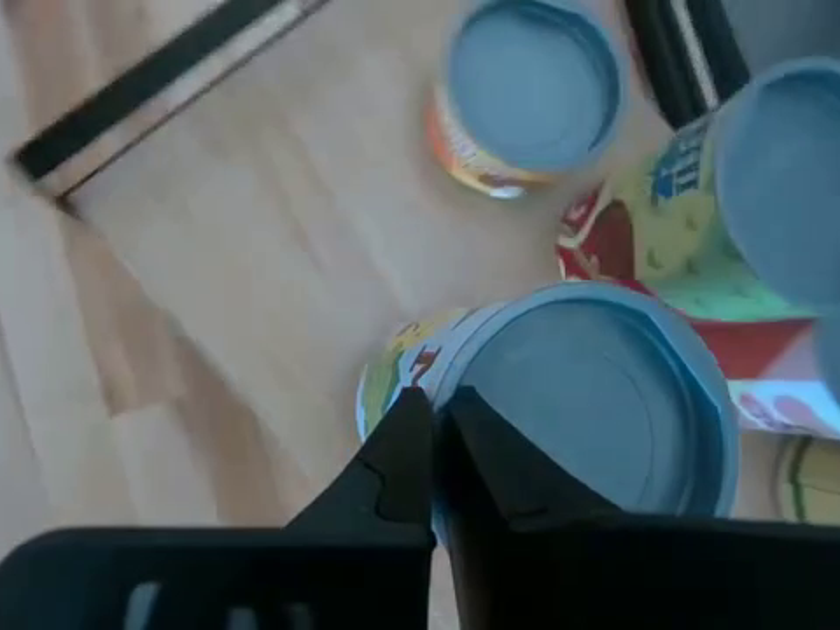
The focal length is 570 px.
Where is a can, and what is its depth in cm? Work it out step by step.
Location: (525, 104)
Opposite edges: (445, 66), (613, 132)
Size in the image = sqrt((613 - 445)^2 + (132 - 66)^2) = 180 px
Physical size: about 6.1 cm
Depth = focal length * physical size / size in the image = 570 * 6.1 / 180 = 19.3 cm
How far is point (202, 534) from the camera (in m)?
0.035
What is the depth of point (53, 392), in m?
0.324
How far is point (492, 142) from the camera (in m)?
0.186
